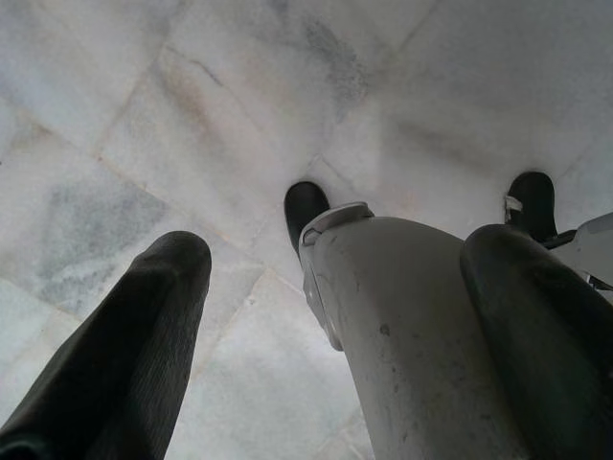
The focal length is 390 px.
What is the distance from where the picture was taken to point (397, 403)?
0.095 meters

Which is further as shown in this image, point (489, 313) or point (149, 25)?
point (149, 25)

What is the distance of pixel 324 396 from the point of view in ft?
2.040

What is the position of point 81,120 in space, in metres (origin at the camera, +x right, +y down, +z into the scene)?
(-0.325, -0.156, 0.553)

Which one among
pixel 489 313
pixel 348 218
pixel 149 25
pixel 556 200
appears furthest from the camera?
pixel 556 200

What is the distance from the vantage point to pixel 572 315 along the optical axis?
0.064m

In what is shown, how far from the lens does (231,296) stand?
0.596 m

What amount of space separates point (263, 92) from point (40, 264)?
42.4cm

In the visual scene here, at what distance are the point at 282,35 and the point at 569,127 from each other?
1.437 feet

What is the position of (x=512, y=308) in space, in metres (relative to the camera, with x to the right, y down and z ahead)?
(0.040, 0.015, 0.076)

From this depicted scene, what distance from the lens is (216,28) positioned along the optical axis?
535mm

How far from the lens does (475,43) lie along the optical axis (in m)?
0.552

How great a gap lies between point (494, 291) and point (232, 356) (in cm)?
58.5

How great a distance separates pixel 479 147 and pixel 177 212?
454 millimetres

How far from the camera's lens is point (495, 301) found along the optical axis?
0.267 ft

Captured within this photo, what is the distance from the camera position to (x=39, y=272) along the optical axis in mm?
589

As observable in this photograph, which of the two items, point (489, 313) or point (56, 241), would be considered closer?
point (489, 313)
